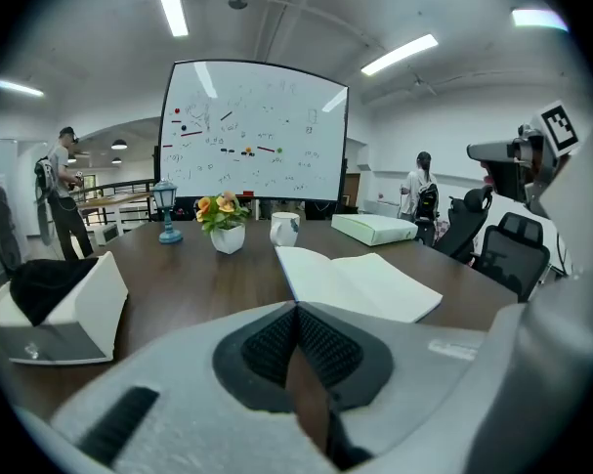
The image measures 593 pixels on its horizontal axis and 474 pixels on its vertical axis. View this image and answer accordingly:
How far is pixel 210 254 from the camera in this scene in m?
0.34

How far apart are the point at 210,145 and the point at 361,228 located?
34.91 inches

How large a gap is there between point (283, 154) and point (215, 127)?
1.428 feet

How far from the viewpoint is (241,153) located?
0.75 m

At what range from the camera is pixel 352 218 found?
1.862ft

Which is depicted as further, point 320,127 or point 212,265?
point 320,127

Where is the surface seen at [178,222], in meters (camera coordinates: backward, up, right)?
(-0.564, 0.063, -0.540)

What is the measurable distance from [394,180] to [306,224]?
10.806ft

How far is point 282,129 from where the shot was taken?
0.77 m

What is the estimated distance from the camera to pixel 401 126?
2.27 m

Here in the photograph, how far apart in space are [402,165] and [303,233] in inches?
129.56

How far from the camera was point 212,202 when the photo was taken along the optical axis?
304 mm

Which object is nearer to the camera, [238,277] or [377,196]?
[238,277]

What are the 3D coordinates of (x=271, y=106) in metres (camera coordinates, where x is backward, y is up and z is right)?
(-0.689, 0.778, -0.149)

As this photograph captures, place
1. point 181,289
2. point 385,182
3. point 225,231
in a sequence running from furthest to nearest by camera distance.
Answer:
point 385,182
point 225,231
point 181,289

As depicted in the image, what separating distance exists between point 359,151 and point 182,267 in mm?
4360

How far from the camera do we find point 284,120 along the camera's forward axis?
747 mm

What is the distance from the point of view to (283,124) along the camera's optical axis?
0.76 m

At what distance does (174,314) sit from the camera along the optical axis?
0.16m

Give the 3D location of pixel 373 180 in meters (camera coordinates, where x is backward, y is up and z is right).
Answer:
(-3.368, 1.433, 1.971)

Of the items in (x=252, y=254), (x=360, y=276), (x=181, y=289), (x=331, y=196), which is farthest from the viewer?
(x=331, y=196)

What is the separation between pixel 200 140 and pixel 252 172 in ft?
1.18
